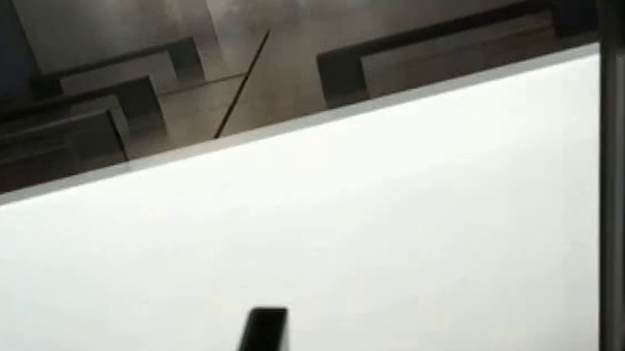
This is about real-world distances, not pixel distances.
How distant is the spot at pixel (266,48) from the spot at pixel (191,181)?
54.8 centimeters
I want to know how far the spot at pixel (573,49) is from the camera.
57.1 centimeters
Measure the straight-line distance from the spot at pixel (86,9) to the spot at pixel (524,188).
102.5 centimeters
